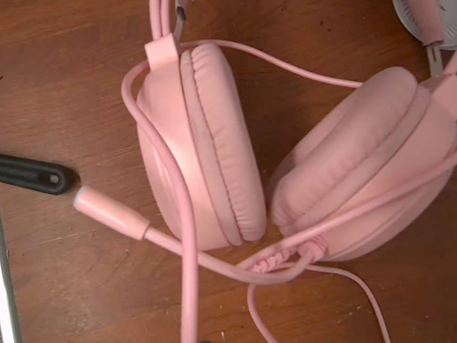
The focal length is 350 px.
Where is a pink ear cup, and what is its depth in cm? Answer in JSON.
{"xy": [225, 150], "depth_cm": 16.1}
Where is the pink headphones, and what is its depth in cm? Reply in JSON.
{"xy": [368, 168], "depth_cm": 15.8}
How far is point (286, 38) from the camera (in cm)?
30.4
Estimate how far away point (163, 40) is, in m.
0.18
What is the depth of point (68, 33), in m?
0.30
